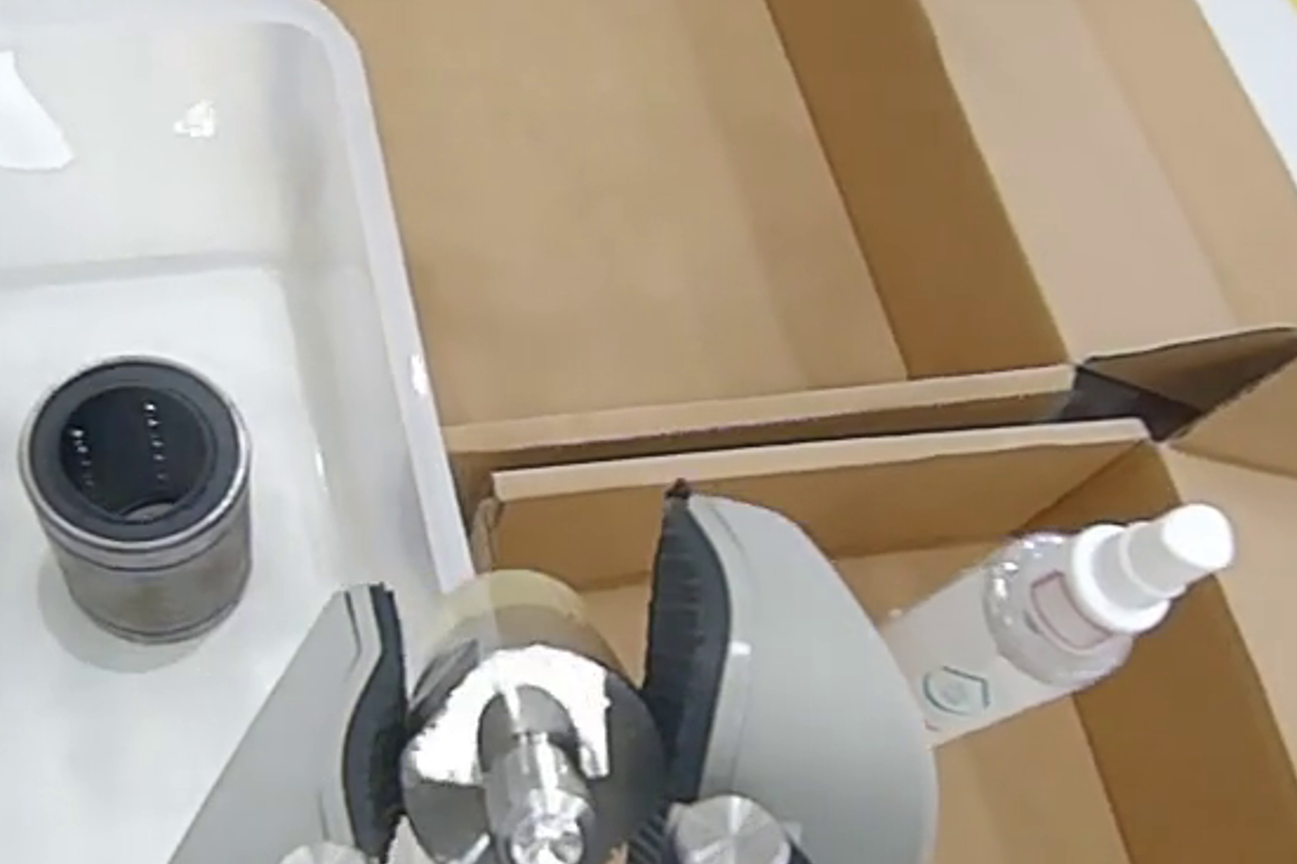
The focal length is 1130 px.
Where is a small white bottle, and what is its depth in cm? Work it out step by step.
Location: (1048, 615)
Opposite edges: (1036, 535), (1100, 677)
Span in the image = √((1100 − 1036)² + (677 − 535)²) = 156 px
Physical span ≈ 3.8 cm
Depth = focal length × physical span ÷ span in the image = 1130 × 3.8 ÷ 156 = 27.5 cm
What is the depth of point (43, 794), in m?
0.299
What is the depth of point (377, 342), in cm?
27.2
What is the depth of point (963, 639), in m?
0.288
